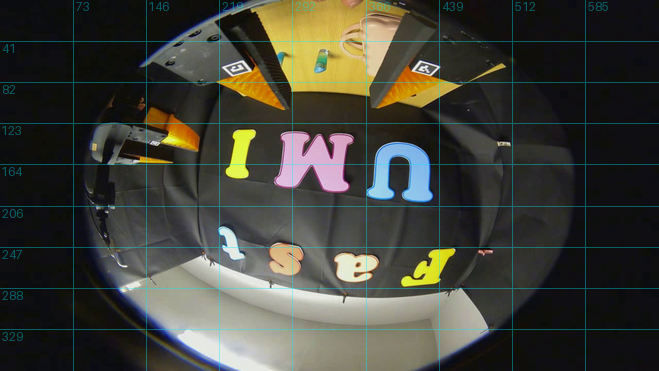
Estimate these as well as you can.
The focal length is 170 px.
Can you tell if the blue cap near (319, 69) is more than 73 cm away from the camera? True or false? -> False
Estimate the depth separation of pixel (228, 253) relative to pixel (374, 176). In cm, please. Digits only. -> 12.9
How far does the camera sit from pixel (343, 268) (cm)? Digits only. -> 80.6
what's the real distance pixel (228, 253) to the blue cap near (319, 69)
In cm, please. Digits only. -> 126.2
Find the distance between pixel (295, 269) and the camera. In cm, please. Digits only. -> 85.2
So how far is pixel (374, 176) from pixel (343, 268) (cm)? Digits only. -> 58.7
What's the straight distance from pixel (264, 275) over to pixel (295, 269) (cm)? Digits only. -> 25.5
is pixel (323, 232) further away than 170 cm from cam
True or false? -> False
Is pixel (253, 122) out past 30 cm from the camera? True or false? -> True
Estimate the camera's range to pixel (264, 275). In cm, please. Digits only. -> 88.9
